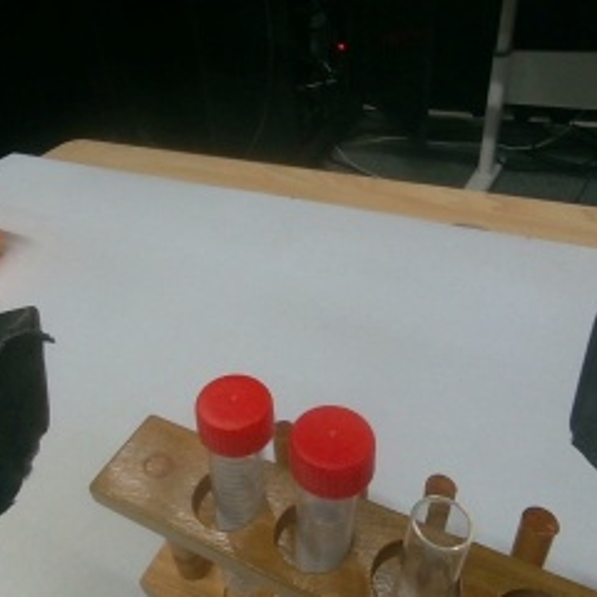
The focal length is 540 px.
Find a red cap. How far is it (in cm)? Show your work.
Pixel: (332, 436)
Edge pixels: (333, 406), (333, 498)
Apparent size = 498 - 406 = 92 px
True size ≈ 2.2 cm
Distance from the camera = focal length · true size / apparent size = 540 · 2.2 / 92 = 12.9 cm
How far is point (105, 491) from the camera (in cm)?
17.8
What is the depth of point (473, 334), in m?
0.333
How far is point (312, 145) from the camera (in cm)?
191.7
